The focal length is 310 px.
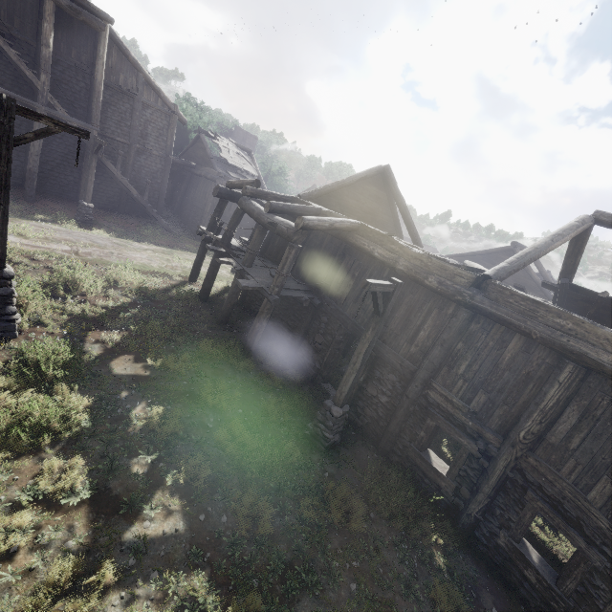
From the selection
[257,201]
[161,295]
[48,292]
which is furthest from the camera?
[257,201]

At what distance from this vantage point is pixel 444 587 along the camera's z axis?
18.9 feet

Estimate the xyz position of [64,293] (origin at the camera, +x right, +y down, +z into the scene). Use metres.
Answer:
(-7.84, -0.42, 9.93)

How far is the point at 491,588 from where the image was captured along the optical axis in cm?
621

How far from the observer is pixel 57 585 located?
12.9ft

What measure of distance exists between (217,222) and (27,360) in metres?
9.39

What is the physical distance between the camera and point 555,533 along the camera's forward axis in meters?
8.12

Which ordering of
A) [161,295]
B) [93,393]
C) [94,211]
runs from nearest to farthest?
[93,393], [161,295], [94,211]

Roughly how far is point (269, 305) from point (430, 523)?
23.8 feet

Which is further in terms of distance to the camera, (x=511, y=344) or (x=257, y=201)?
(x=257, y=201)

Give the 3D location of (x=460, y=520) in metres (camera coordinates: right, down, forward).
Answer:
(3.59, 4.99, 7.12)

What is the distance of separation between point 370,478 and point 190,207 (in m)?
25.0

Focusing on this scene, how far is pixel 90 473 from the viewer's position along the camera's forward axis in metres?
5.46

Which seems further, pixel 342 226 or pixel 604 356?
pixel 342 226

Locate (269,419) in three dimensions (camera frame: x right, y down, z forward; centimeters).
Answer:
(-101, 312, 842)

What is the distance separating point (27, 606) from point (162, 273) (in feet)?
44.7

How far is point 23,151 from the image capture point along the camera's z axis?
1780 cm

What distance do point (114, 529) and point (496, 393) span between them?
25.9 ft

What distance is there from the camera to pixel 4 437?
17.8ft

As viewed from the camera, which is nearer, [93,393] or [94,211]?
[93,393]

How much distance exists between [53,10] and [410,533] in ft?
84.2

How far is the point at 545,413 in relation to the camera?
6.27 meters

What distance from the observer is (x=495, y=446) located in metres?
6.91
